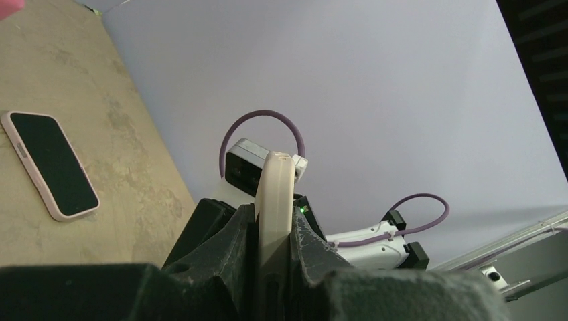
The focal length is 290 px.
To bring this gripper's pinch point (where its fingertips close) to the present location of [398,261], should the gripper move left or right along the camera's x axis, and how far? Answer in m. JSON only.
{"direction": "right", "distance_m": 0.172}

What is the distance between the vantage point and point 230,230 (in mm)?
105

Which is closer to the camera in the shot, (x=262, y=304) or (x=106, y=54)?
(x=262, y=304)

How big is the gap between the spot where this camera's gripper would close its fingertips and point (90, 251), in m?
0.362

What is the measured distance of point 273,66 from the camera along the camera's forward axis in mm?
753

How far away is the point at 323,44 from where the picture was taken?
74.4 cm

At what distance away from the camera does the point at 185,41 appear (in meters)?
0.756

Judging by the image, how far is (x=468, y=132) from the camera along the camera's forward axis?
756 mm

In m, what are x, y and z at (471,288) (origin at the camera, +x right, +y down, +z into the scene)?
(0.020, 0.014, 0.032)

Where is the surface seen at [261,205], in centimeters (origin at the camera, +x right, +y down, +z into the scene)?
(-1.0, 1.5, 10.3)

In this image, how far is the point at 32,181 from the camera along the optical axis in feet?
1.145

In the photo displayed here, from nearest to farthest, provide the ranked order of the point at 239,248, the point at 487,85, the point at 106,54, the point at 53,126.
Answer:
1. the point at 239,248
2. the point at 53,126
3. the point at 106,54
4. the point at 487,85

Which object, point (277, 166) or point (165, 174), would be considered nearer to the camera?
point (277, 166)

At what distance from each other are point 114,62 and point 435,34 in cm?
80.2

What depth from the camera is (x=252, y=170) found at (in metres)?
0.242

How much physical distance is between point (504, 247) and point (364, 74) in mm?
601

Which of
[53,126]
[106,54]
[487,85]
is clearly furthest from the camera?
[487,85]

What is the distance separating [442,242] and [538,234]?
249 millimetres

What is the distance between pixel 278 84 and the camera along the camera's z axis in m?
0.758

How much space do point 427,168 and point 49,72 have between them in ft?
2.740

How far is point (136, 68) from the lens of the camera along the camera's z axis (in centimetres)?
76.7

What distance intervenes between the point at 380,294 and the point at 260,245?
7.1cm

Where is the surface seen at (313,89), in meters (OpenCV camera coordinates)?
(0.065, -0.193, 0.756)

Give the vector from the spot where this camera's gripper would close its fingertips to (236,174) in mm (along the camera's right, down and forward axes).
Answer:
(-38, -15, 106)

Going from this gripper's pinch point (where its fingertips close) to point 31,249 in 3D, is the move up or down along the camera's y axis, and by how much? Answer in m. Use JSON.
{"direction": "down", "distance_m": 0.069}

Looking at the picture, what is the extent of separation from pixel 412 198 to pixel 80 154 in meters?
0.752

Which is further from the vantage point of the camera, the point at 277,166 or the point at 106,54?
the point at 106,54
